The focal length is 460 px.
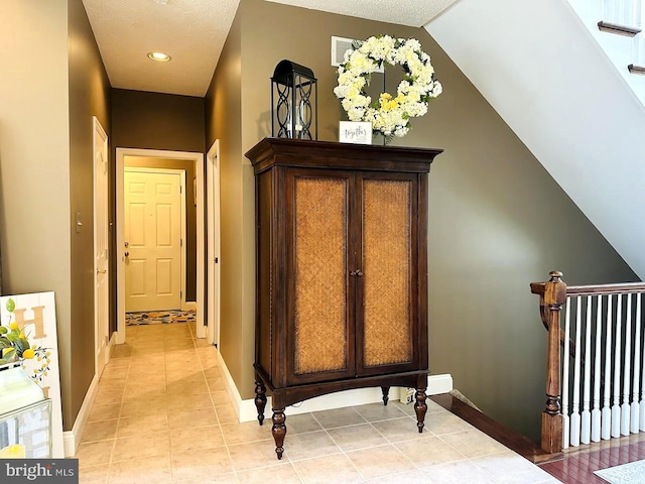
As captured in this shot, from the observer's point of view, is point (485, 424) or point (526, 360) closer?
point (485, 424)

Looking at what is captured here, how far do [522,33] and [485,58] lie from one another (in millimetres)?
367

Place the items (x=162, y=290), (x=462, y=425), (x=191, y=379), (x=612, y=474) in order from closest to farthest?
(x=612, y=474) < (x=462, y=425) < (x=191, y=379) < (x=162, y=290)

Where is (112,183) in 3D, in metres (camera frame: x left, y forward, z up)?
(2.25, 4.98, 0.63)

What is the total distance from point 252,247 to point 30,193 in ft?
4.30

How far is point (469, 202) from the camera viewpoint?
3689mm

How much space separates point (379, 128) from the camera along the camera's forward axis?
9.73 feet

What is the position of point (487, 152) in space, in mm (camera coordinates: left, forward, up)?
(-1330, 3750, 720)

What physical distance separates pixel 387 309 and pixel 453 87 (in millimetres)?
1910

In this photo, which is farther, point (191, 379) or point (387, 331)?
point (191, 379)

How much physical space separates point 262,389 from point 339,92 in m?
1.96

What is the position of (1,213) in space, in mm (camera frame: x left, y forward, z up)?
(1734, 2510, 155)

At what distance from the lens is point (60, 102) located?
2.59m

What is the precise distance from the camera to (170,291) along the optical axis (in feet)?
23.4

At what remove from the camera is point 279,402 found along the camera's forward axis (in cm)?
258

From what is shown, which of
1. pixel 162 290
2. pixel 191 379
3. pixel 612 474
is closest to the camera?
pixel 612 474

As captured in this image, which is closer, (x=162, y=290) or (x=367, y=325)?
(x=367, y=325)

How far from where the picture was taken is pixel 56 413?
249 centimetres

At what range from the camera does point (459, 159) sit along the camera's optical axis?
12.0 feet

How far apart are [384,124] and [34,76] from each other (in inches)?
79.1

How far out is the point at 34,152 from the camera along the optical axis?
2.55m

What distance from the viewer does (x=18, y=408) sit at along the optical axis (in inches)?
44.2

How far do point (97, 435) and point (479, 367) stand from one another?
2815 millimetres
